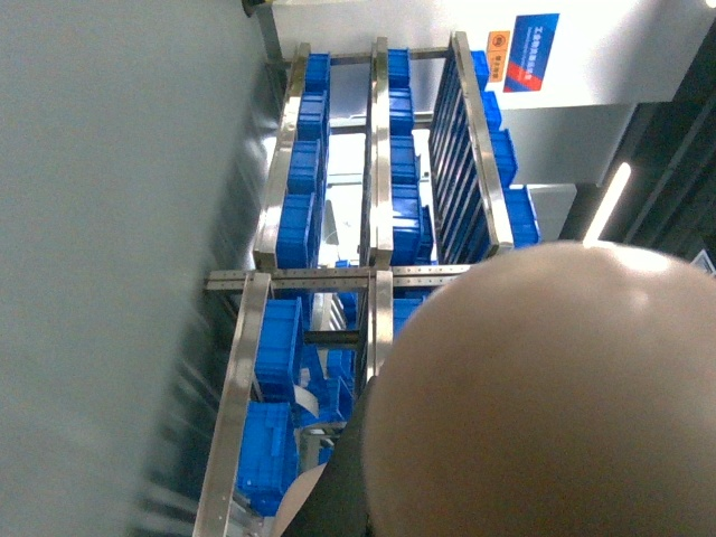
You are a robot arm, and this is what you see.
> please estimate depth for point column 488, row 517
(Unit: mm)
Around 60 mm.
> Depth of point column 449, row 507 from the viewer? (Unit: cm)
Around 6.4 cm.
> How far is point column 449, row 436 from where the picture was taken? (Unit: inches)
Around 2.6 in.
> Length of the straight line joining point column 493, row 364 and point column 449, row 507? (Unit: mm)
Around 21 mm.
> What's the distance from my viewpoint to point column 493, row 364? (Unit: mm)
Around 67 mm.
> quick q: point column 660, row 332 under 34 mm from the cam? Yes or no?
No.
